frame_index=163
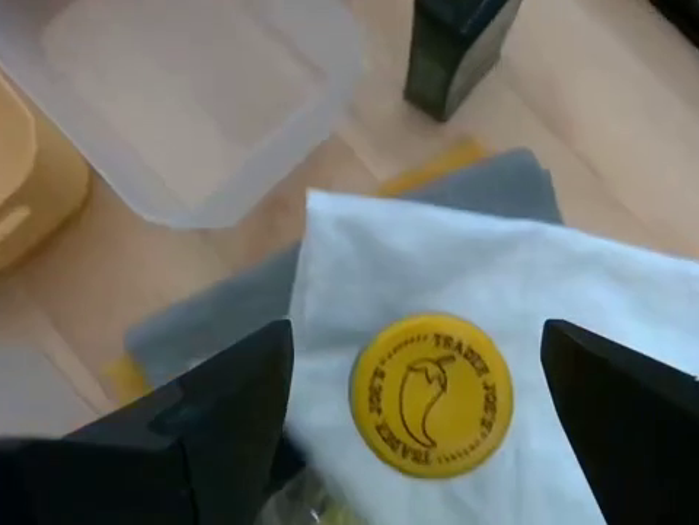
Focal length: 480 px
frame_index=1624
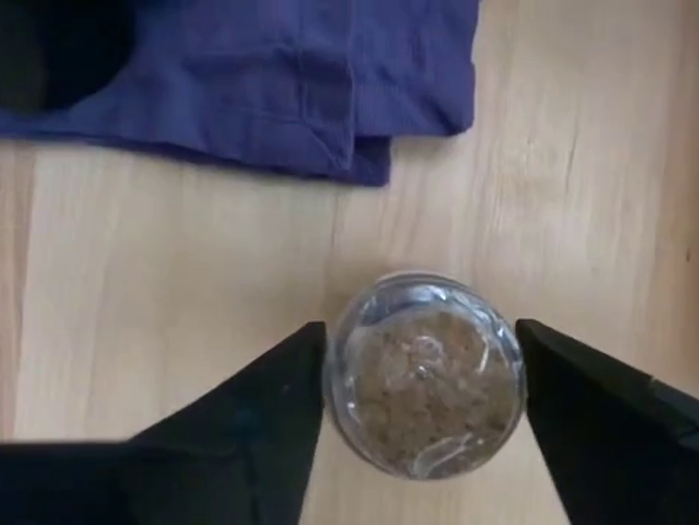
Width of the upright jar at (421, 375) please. Somewhere near 4.0 centimeters.
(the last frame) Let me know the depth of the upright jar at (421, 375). I'd say 9.0 centimeters.
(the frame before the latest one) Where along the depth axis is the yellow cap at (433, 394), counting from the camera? Depth: 12.9 centimeters.
